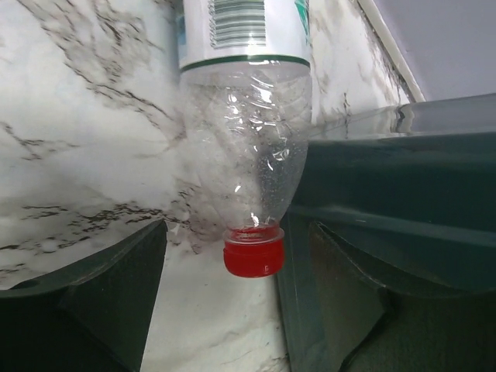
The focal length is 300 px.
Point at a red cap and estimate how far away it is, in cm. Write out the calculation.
Pixel: (253, 259)
Edge pixels: (225, 262), (283, 248)
Apparent size = sqrt((283 - 225)^2 + (262 - 248)^2) = 60 px
Real size ≈ 3.1 cm
Distance = focal length * real size / apparent size = 300 * 3.1 / 60 = 15.5 cm
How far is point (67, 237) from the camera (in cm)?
13.0
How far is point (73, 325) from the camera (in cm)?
7.1
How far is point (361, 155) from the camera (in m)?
0.147
